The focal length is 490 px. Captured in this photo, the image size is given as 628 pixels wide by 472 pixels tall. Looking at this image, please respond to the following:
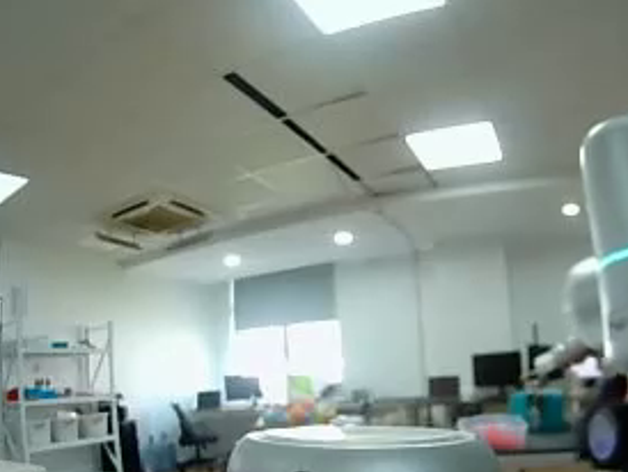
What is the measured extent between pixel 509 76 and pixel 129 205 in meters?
3.17

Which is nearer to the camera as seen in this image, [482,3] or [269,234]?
[482,3]

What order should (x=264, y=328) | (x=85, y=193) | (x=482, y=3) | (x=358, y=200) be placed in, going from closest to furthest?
(x=482, y=3)
(x=85, y=193)
(x=358, y=200)
(x=264, y=328)

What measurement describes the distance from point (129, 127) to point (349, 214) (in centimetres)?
224.1

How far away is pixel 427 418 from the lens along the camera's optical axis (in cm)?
456.8

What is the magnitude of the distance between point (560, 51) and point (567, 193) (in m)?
2.01

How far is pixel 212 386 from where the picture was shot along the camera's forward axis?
6.30 metres

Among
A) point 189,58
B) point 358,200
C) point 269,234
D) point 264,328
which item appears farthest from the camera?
point 264,328

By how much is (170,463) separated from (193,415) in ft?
2.24

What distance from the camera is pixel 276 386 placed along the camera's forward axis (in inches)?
230.54

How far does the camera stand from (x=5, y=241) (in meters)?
4.33

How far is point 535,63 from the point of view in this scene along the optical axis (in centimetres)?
241.3

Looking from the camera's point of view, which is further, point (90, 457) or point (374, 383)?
point (374, 383)

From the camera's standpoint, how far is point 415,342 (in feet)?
17.45

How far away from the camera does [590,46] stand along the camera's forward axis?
218.6 cm

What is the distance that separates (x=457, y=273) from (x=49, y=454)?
483.4 cm

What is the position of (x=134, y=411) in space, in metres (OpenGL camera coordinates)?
(-2.163, -1.923, -5.169)

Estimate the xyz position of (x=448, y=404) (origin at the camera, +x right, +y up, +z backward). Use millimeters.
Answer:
(1313, -1624, -4410)

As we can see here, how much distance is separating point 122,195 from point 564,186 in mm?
3724

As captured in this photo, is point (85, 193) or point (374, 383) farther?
point (374, 383)

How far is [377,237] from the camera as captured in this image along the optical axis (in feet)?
16.96

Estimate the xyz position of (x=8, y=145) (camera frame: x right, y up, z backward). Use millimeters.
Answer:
(-2044, 758, -2799)

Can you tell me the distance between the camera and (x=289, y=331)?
5.97 meters
